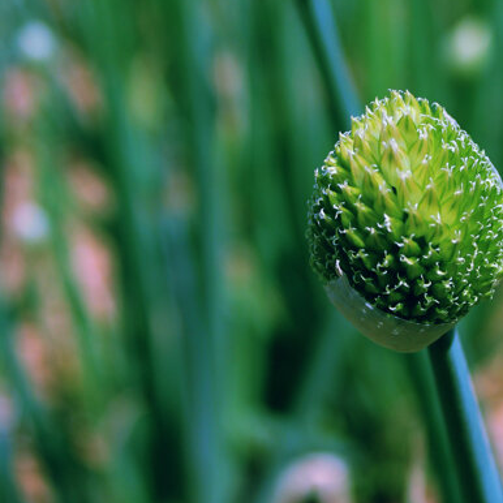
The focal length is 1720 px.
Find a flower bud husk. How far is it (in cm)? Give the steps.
Pixel: (408, 222)
Opposite edges: (403, 94), (416, 347)
Size in the image = √((416 - 403)² + (347 - 94)²) = 253 px
Actual size ≈ 4.2 cm
Depth = focal length · actual size / size in the image = 1720 · 4.2 / 253 = 28.6 cm
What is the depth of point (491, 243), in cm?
29.2
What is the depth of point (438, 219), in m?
0.286
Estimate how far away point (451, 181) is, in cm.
28.8
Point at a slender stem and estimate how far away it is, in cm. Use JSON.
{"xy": [323, 38], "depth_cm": 35.8}
